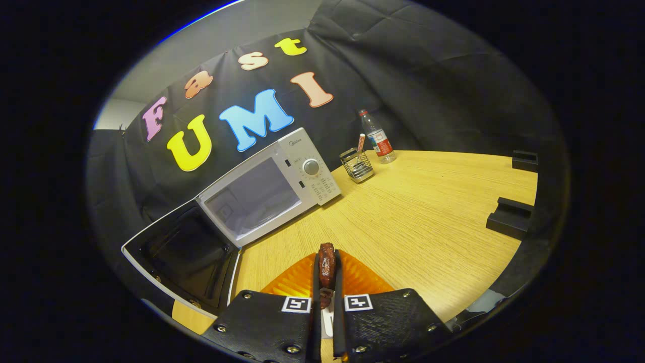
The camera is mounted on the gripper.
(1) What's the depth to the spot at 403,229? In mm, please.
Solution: Approx. 243 mm
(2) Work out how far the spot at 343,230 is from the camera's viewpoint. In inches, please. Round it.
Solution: Approx. 13 in
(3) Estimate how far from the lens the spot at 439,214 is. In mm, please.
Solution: Approx. 223 mm
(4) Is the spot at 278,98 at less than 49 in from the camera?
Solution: Yes
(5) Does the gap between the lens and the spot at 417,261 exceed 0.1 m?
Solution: Yes
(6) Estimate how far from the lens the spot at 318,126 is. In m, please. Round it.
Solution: Approx. 0.85 m
